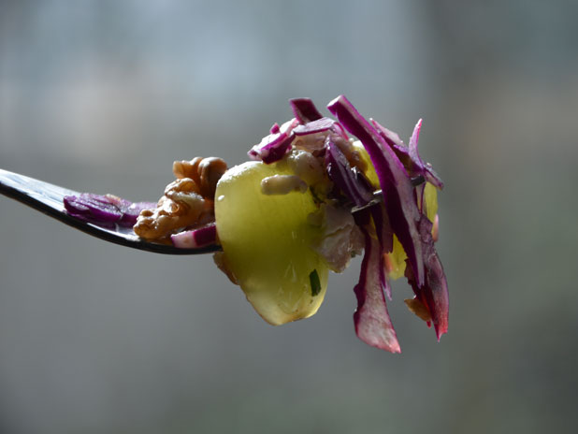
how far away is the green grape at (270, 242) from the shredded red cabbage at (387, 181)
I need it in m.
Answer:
0.019 m
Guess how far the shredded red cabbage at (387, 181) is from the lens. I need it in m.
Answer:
0.111 m
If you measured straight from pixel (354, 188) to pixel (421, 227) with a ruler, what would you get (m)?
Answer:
0.011 m
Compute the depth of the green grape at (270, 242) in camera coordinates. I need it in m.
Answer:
0.114 m
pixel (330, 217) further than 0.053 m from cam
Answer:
yep
